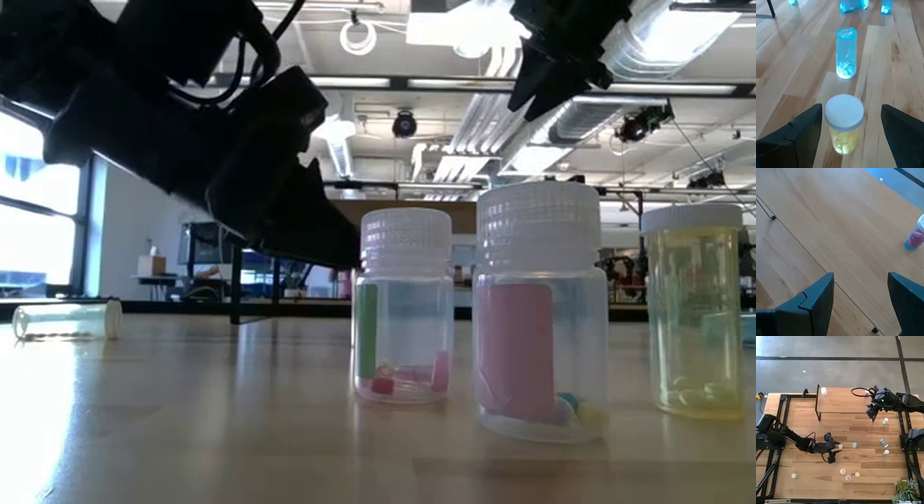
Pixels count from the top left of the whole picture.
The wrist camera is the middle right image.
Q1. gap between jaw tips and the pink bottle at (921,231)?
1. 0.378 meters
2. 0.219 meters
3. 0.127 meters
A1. 3. 0.127 meters

